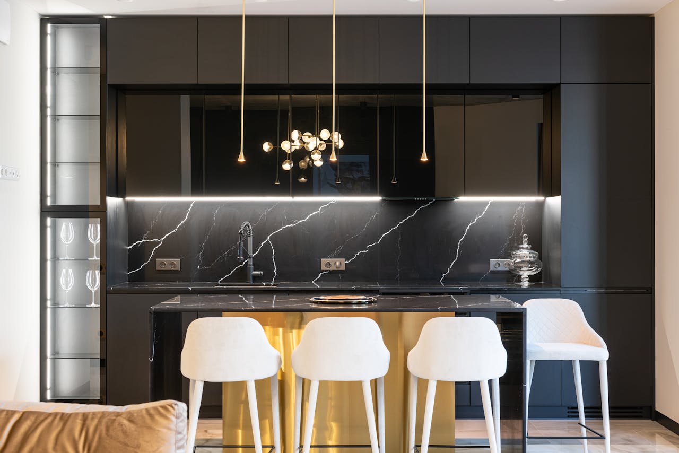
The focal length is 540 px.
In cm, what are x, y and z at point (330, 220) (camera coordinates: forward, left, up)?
(447, 7, 5)

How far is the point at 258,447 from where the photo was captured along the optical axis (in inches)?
103

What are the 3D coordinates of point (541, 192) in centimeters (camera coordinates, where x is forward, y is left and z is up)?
(416, -154, 26)

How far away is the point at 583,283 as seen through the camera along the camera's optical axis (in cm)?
390

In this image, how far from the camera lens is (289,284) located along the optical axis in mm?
4078

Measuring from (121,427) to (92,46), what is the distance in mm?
3430

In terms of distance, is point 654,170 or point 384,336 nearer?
point 384,336

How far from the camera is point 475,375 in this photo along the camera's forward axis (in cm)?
250

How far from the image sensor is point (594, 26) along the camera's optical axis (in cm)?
393

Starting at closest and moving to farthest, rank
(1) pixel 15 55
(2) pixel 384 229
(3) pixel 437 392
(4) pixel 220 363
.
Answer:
(4) pixel 220 363 < (3) pixel 437 392 < (1) pixel 15 55 < (2) pixel 384 229

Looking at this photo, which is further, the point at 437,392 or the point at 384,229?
the point at 384,229

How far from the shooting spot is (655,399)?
12.5ft

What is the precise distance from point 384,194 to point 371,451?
1893 millimetres

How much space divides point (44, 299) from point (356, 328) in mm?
2573

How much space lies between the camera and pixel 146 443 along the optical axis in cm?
135

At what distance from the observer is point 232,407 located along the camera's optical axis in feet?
9.77

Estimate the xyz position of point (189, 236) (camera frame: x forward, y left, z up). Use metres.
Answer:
(4.45, 1.22, -0.08)

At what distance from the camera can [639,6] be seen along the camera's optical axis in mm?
3768

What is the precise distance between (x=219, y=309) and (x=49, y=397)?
211 cm

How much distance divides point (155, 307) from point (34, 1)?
2490 mm

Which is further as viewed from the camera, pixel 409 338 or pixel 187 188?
pixel 187 188

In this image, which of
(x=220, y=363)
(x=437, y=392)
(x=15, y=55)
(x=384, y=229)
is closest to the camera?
(x=220, y=363)

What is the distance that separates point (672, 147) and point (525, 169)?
0.95 metres
